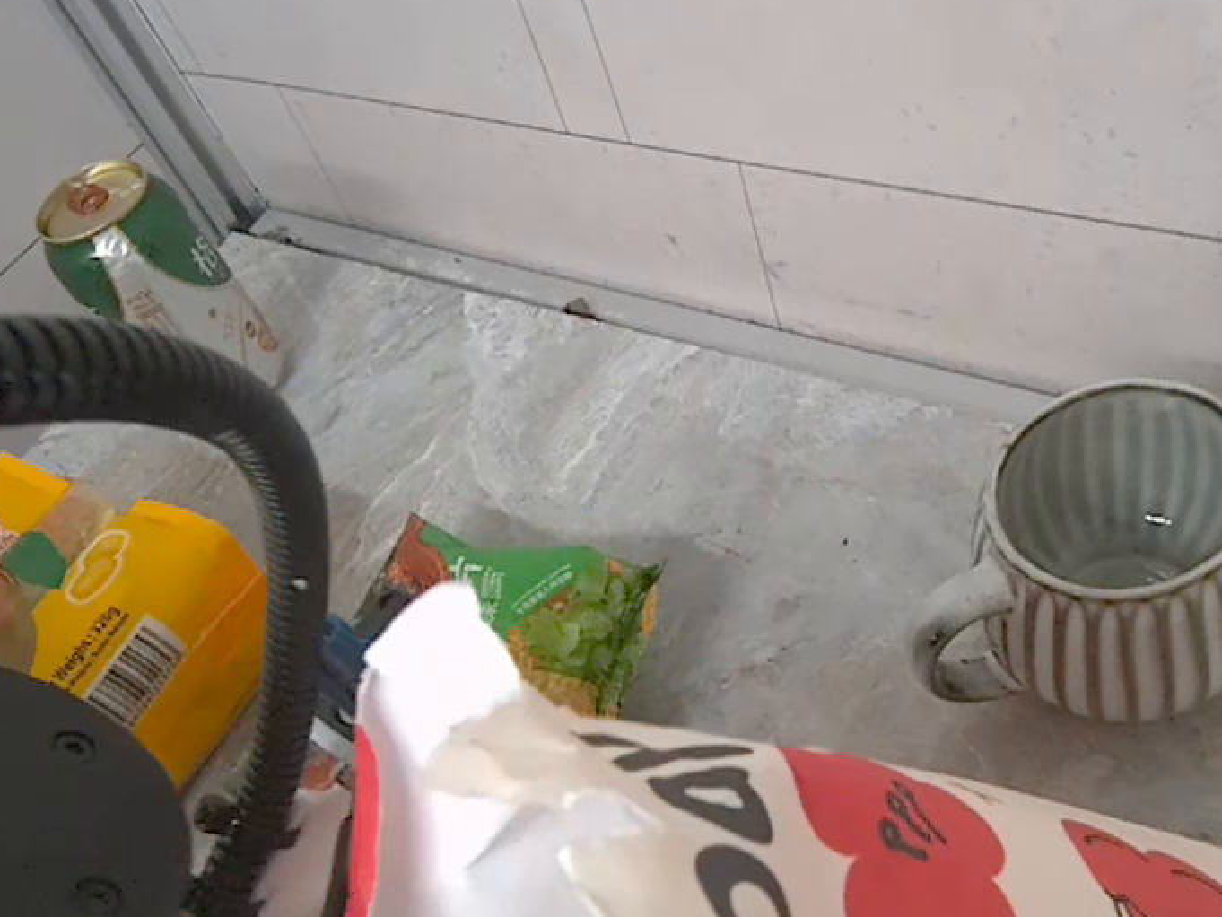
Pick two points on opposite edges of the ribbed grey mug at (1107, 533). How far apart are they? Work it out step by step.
Real size ~ 10.9 cm
Edges: (1085, 717), (1126, 382)
Size in pixels = sqrt((1126 - 1085)**2 + (717 - 382)**2) = 337 px
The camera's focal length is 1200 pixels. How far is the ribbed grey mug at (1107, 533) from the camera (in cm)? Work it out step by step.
Distance from the camera = focal length * real size / size in pixels = 1200 * 10.9 / 337 = 38.8 cm
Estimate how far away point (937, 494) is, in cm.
49.6
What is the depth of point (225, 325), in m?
0.592
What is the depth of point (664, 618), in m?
0.494
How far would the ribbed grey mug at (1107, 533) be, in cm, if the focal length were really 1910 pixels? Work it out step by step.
Distance from the camera = focal length * real size / size in pixels = 1910 * 10.9 / 337 = 61.8 cm
